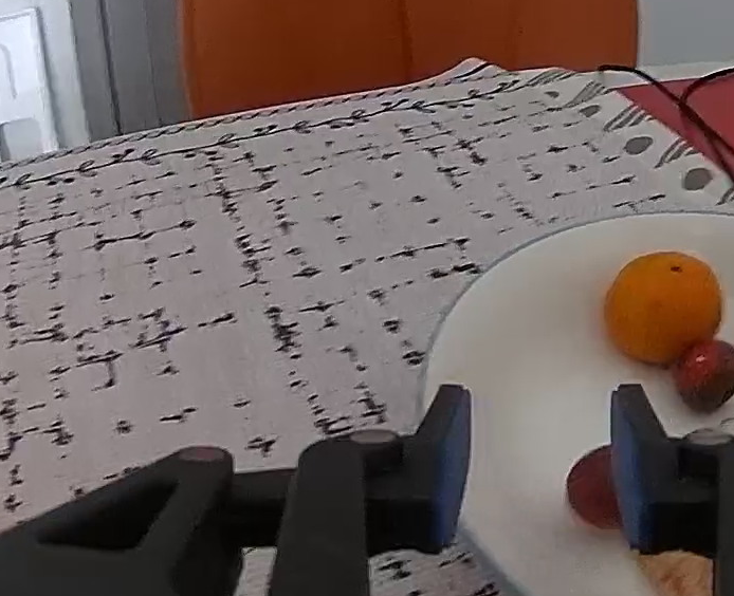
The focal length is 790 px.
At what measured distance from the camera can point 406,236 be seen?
353 mm

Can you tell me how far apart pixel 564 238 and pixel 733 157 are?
0.606 ft

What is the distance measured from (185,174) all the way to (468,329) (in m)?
0.223

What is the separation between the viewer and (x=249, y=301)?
1.042 ft

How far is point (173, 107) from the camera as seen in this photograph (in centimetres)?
164.7

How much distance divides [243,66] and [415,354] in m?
0.405

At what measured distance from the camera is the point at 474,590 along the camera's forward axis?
210 millimetres

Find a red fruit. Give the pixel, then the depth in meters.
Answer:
(592, 490), 0.211 meters

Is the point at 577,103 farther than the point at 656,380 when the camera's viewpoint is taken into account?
Yes

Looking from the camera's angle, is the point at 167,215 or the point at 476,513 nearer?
the point at 476,513

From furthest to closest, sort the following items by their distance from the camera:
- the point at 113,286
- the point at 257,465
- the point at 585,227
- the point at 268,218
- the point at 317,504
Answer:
the point at 268,218 → the point at 113,286 → the point at 585,227 → the point at 257,465 → the point at 317,504

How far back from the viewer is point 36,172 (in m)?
0.424

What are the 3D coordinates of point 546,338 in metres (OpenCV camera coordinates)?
(0.061, 0.014, 0.265)

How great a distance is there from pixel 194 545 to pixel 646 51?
1.247 meters

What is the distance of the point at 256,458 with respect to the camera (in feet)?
0.836

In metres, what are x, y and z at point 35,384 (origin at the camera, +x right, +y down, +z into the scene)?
(-0.129, 0.035, 0.283)

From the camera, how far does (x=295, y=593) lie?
2.80 inches

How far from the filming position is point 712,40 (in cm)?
101.3
